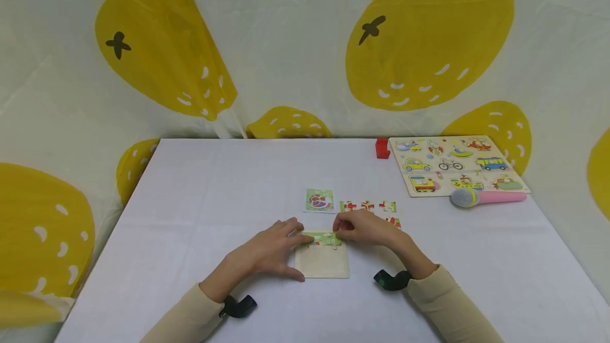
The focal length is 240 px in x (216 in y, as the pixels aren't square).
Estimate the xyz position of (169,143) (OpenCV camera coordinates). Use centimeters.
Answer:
(-41.4, -9.5, 72.6)

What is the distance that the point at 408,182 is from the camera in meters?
0.624

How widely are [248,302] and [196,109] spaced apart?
0.536 meters

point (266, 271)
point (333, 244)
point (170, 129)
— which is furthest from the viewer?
point (170, 129)

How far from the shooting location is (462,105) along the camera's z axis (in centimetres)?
64.4

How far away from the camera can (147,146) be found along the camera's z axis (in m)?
0.699

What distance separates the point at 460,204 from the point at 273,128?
1.733 ft

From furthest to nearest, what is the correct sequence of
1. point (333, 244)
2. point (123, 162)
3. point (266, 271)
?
point (123, 162) > point (333, 244) > point (266, 271)

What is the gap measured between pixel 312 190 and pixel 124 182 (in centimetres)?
48.7

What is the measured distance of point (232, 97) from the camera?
0.610 metres

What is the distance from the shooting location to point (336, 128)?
72.2 centimetres

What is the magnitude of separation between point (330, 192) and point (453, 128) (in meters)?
0.439

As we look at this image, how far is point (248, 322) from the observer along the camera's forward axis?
440 millimetres

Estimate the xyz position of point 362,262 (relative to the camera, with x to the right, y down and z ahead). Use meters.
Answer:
(0.119, 0.210, 0.505)

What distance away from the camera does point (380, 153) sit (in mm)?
684

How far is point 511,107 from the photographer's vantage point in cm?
61.7

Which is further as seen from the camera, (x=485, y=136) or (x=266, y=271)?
(x=485, y=136)

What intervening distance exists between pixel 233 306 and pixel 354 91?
1.909 ft

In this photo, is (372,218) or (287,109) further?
(287,109)

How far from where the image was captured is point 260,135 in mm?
738

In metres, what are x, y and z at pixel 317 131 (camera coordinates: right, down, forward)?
(0.038, -0.136, 0.736)

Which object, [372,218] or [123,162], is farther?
[123,162]

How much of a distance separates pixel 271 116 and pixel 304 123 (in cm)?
10.1
